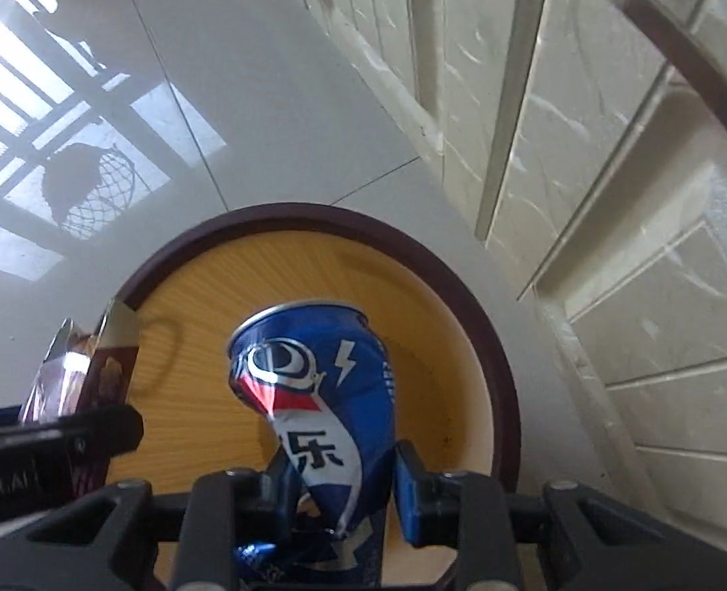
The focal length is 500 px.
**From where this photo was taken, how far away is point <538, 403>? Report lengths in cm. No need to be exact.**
45 centimeters.

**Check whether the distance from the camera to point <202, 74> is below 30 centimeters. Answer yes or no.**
No.

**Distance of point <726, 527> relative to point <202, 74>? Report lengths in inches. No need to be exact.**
29 inches.

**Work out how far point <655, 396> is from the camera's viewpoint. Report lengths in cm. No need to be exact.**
24 centimeters.

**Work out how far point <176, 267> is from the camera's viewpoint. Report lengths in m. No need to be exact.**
0.27 meters.

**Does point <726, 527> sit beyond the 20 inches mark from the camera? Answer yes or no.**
No.

